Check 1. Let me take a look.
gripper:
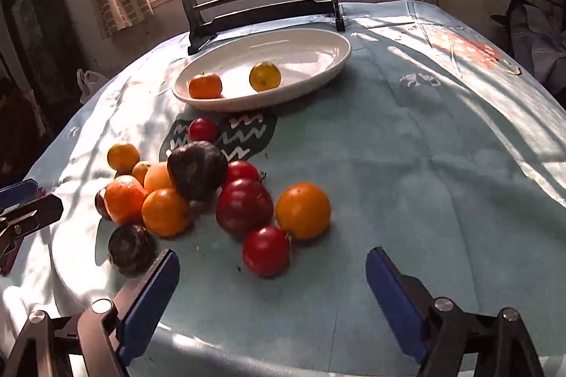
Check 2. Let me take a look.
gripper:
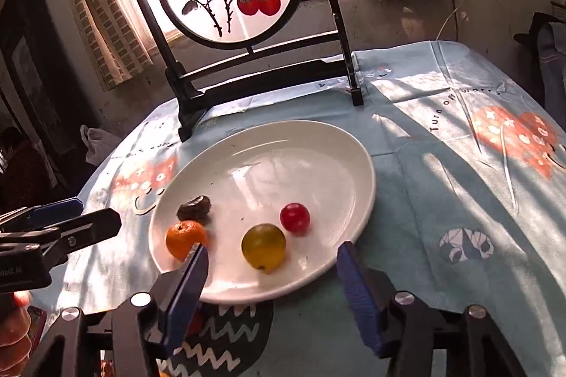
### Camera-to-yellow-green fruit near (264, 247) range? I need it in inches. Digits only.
8.4

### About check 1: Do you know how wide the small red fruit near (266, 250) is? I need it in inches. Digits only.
1.2

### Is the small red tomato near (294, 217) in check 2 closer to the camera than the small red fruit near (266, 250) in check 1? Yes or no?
no

